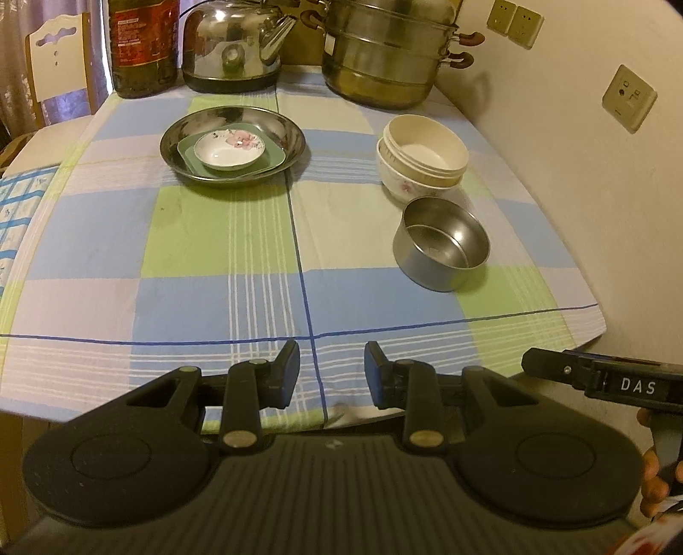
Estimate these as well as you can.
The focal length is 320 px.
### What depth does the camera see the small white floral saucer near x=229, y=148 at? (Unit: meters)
About 0.438 m

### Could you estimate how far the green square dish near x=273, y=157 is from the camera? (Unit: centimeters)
About 43.8 cm

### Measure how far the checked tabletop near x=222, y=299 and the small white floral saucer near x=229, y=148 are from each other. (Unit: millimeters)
About 256 mm

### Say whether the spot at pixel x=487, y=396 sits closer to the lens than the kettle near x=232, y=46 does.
Yep

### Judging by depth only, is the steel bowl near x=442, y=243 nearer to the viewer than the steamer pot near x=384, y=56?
Yep

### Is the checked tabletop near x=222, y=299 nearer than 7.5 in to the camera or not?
Nope

